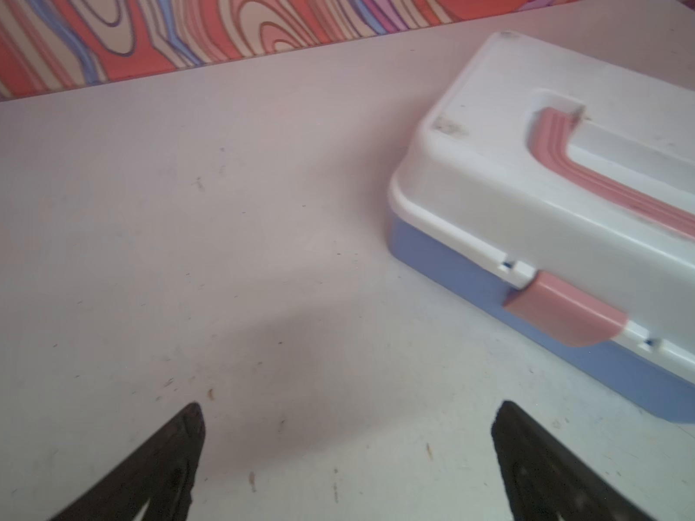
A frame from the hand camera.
[request] What distance is the toolbox at (x=604, y=202) from the camera at (millimeters)?
[reply] 143 mm
[request] What distance is pixel (x=374, y=231) from the camera at (millimeters)?
[reply] 285 mm
[request] What distance is pixel (x=189, y=428) from the camera at (millimeters)?
[reply] 88 mm
[request] What distance is pixel (x=36, y=467) from the camera at (millimeters)?
[reply] 203 mm
[request] What distance is pixel (x=250, y=342) from the camera at (millimeters)?
[reply] 239 mm
[request] What distance is pixel (x=447, y=434) from the camera at (millimeters)?
[reply] 210 mm
[request] I'd like the distance from the camera to pixel (x=607, y=470). (Unit: millimeters)
[reply] 201 mm
